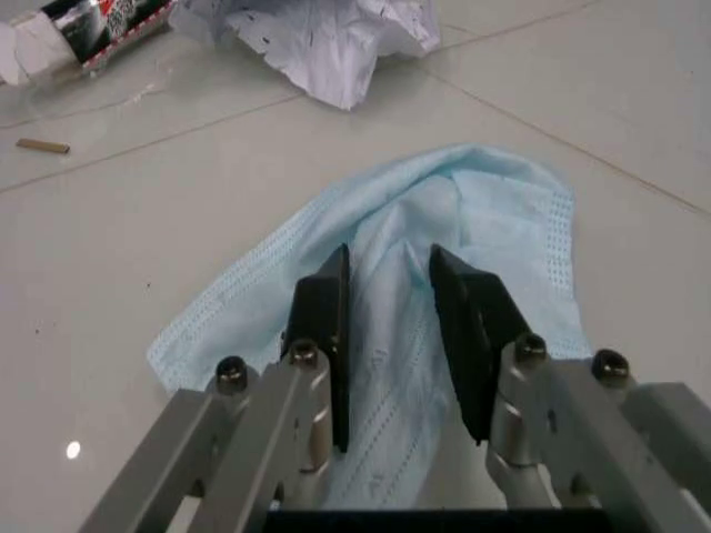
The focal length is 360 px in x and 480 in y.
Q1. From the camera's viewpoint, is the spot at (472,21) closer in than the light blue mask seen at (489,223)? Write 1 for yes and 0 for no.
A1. 0

